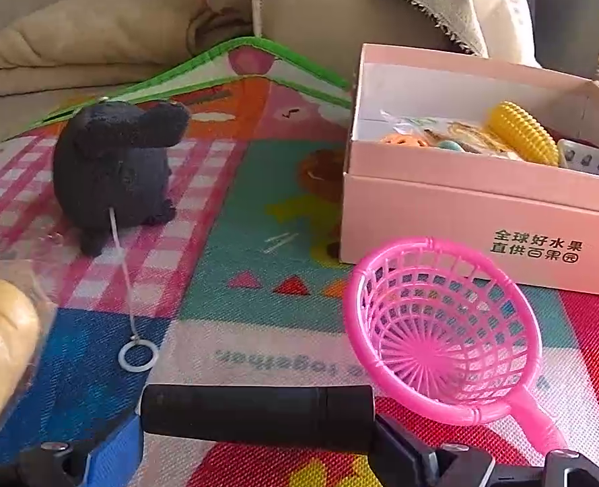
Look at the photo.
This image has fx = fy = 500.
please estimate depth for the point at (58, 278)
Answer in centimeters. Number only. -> 24.6
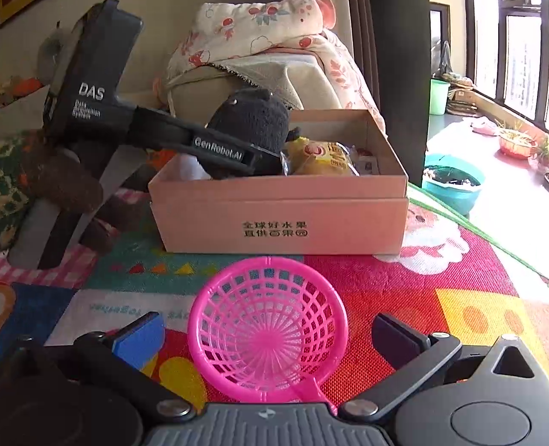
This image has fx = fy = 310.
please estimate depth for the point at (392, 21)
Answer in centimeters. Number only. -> 76.4
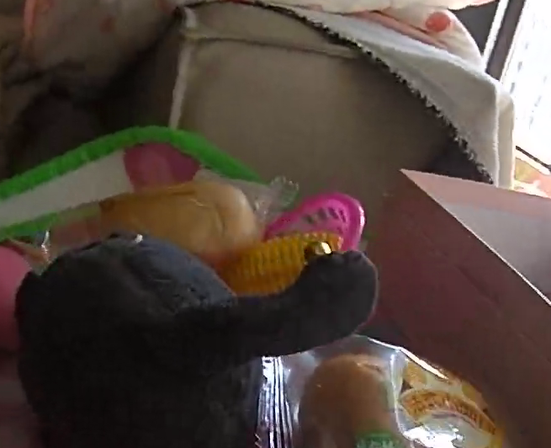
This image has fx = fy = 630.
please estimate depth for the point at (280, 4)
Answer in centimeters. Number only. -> 42.2
